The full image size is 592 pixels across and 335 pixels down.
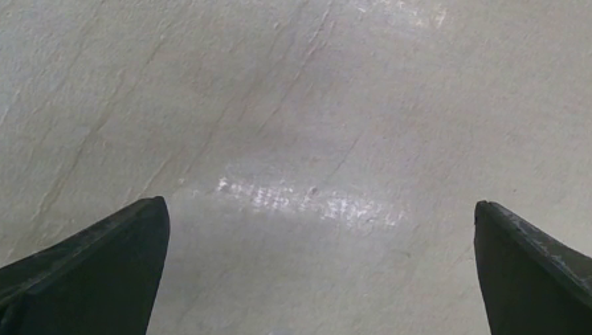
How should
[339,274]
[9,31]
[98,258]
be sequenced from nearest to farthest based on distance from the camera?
[98,258] < [9,31] < [339,274]

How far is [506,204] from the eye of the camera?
240 mm

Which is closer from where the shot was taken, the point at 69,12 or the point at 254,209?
the point at 69,12

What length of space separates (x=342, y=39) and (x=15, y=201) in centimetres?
11.9

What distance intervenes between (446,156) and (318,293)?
0.074 meters

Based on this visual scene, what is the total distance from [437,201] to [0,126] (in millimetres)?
157

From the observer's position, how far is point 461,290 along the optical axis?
0.247 m

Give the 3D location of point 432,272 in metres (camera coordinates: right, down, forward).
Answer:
(0.058, 0.044, 0.240)

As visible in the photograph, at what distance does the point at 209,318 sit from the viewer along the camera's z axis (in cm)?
22.0

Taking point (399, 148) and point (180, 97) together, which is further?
point (399, 148)

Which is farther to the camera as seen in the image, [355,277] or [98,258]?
[355,277]

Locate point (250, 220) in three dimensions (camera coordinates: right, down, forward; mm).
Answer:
(-16, 19, 211)

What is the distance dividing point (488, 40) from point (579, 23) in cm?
4.4

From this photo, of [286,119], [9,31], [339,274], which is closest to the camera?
[9,31]

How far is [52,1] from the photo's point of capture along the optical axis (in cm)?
17.3

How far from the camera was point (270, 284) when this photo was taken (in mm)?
222

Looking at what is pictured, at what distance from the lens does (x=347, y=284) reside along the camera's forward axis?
0.231 m

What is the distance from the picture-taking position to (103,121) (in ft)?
0.615

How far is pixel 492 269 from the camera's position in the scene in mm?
128

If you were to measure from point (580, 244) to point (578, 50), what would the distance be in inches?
3.60

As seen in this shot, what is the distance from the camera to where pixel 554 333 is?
0.092 m

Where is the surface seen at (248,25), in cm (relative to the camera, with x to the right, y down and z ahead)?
(-1.6, -4.7, 18.9)

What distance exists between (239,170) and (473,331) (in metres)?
0.133
